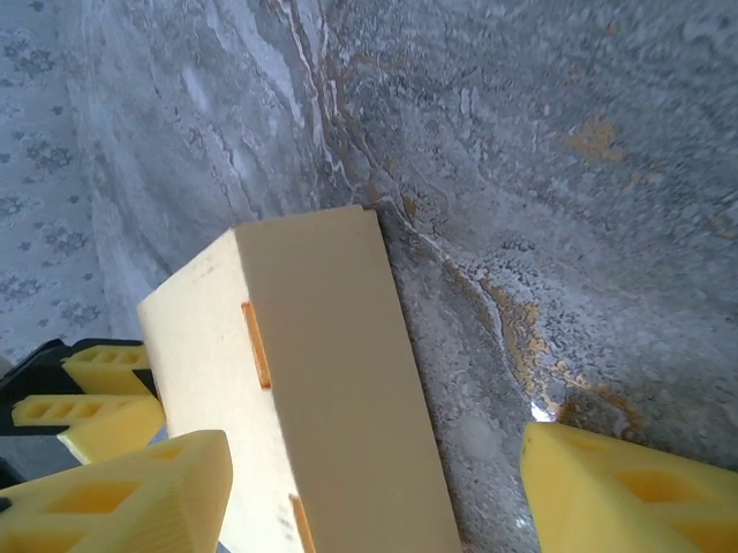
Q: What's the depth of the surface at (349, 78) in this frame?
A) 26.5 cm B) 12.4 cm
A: B) 12.4 cm
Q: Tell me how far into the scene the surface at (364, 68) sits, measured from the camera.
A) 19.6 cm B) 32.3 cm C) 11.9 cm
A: C) 11.9 cm
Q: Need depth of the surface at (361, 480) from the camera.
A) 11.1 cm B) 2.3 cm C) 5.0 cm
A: A) 11.1 cm
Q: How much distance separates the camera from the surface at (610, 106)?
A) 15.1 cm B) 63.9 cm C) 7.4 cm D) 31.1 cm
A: C) 7.4 cm
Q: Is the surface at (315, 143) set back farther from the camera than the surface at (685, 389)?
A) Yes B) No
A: A) Yes
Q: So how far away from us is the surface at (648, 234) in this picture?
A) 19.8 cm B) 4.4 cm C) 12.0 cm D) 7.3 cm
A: D) 7.3 cm
